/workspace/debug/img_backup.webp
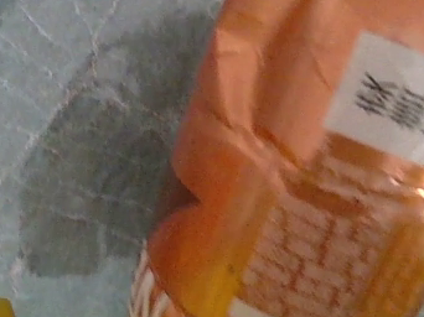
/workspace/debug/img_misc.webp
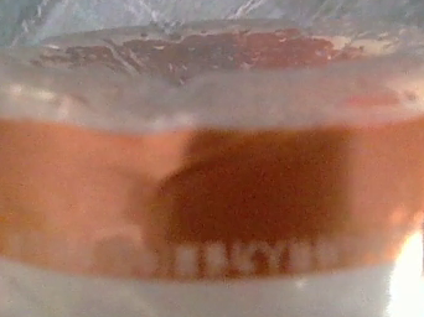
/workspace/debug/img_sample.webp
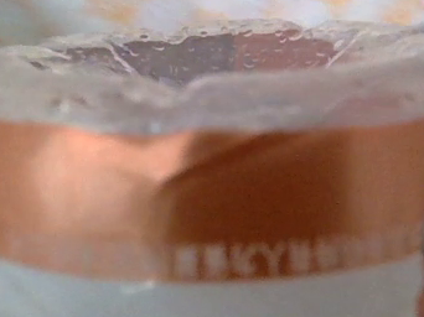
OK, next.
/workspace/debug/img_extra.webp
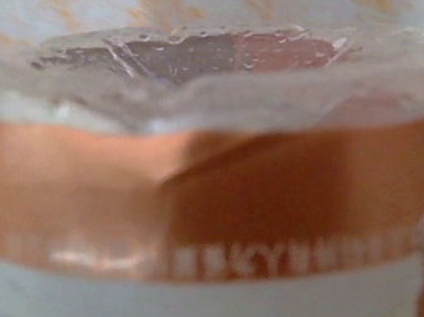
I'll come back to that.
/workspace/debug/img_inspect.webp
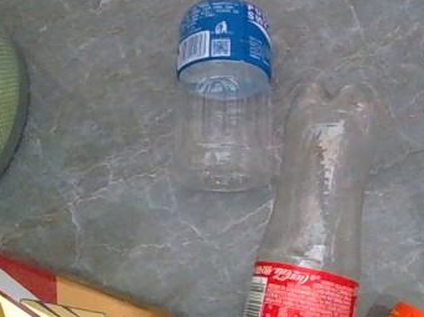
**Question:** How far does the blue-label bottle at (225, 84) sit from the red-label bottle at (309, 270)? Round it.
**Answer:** About 12 centimeters

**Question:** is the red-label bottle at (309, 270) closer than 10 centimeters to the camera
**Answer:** No

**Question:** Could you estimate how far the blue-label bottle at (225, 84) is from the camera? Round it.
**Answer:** About 30 centimeters

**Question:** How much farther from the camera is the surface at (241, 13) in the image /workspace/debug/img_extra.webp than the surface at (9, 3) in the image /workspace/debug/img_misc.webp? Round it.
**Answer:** 21 centimeters

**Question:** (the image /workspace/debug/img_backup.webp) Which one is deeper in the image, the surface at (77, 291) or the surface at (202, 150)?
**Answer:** The surface at (77, 291)

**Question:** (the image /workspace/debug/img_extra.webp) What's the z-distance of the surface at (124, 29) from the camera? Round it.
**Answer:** About 34 centimeters

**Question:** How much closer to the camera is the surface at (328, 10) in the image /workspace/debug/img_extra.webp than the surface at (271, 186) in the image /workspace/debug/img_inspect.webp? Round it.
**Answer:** 5 centimeters

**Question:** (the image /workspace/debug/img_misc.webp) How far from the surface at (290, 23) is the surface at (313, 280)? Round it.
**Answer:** About 7 centimeters

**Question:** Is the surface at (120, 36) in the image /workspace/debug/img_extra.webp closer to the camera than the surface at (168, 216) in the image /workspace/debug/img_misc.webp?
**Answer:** No

